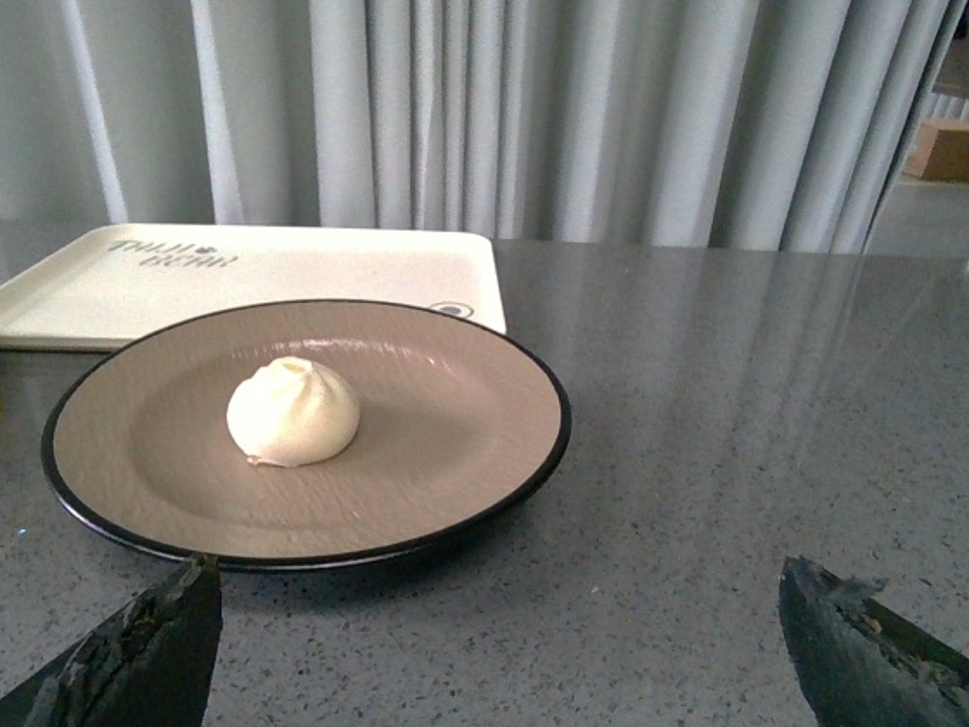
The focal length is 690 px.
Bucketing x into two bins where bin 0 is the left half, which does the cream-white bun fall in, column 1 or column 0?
column 0
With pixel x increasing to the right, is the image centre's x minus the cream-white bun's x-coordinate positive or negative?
positive
